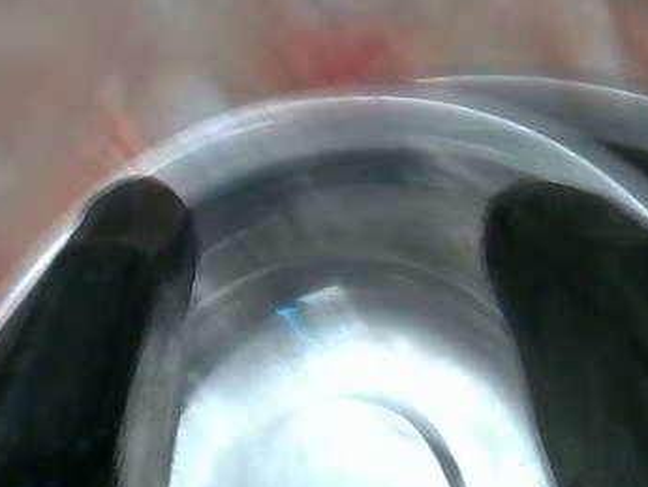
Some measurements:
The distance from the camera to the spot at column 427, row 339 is 0.161 meters.
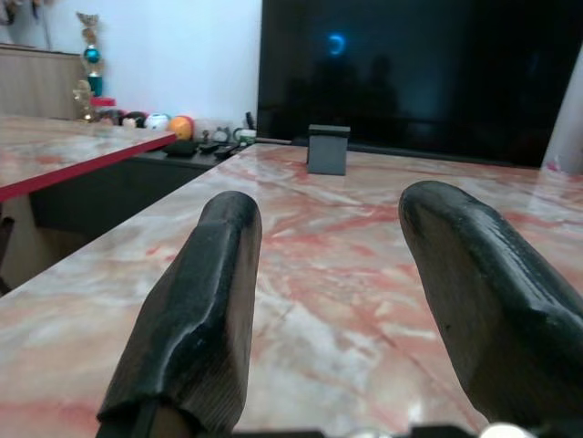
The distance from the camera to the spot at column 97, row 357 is 0.212 meters.
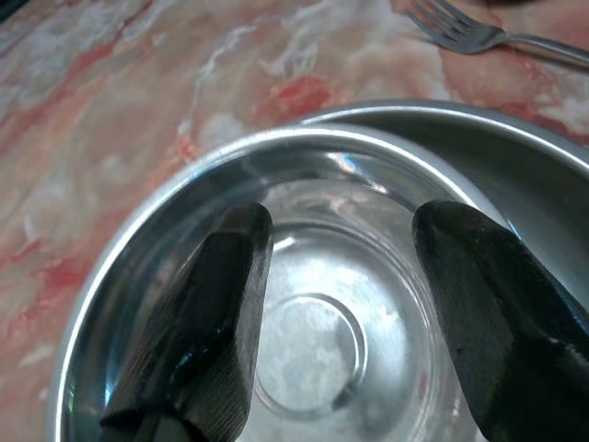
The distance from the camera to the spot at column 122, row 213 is 0.237 meters.
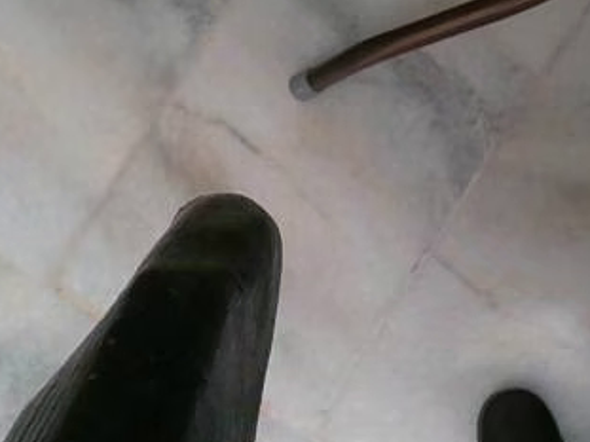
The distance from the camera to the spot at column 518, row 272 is 0.659 meters.
